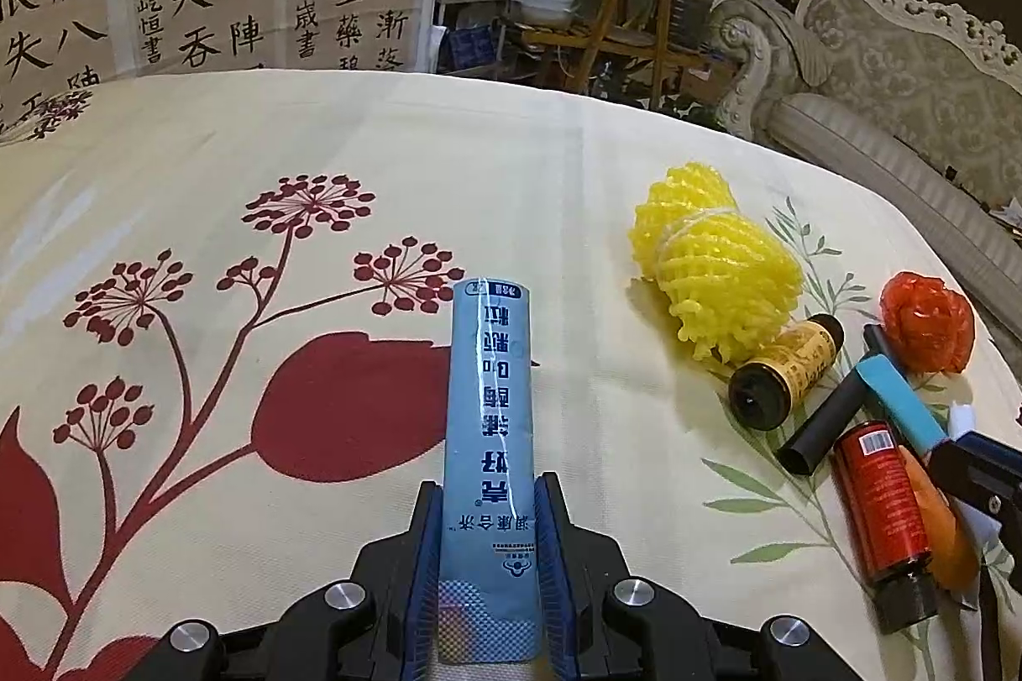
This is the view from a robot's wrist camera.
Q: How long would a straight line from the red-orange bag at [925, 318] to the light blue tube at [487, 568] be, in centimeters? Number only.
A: 22.5
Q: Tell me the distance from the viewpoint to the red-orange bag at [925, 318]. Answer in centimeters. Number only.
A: 17.4
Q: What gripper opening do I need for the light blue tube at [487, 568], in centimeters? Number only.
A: 1.9
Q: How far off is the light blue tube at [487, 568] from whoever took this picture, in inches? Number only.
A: 4.2
